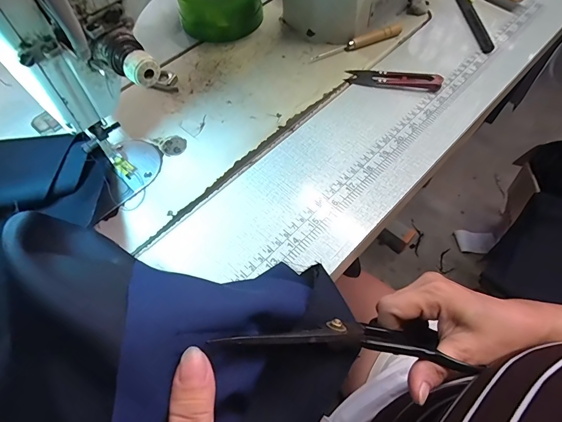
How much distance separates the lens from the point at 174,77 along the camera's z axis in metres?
0.39

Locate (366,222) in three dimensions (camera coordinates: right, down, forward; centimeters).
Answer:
(7.4, 1.0, 30.6)

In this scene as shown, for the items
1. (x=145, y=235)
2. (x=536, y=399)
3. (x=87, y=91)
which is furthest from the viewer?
(x=145, y=235)

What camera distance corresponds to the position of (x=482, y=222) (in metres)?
1.15

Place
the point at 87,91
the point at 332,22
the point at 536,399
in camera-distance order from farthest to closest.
1. the point at 332,22
2. the point at 87,91
3. the point at 536,399

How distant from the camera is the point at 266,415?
21.7cm

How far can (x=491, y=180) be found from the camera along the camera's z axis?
3.942 ft

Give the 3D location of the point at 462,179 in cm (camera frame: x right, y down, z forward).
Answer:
(62.6, -10.7, 120.5)

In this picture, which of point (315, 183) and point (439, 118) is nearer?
point (315, 183)

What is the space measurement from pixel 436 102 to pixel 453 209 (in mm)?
901

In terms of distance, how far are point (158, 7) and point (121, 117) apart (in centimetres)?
16.6

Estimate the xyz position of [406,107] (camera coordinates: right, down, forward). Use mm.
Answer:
(132, -108, 368)

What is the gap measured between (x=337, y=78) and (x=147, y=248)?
10.46 inches

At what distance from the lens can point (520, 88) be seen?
67.1 centimetres

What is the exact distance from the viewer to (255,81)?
39.5 cm

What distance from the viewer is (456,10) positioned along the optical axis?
440 mm

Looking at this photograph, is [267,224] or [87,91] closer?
[87,91]

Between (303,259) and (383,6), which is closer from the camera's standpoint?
(303,259)

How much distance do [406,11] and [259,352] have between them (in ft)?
1.47

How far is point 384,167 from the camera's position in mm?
334

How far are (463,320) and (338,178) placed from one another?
154 mm

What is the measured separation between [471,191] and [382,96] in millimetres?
977

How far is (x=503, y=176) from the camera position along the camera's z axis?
1203mm
